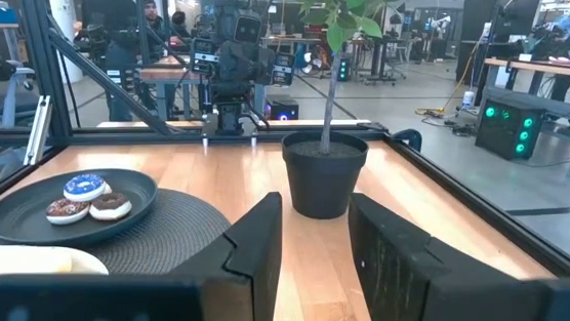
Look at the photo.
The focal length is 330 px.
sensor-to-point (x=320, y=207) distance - 455 mm
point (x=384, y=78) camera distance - 4564 mm
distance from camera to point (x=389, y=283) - 75 mm
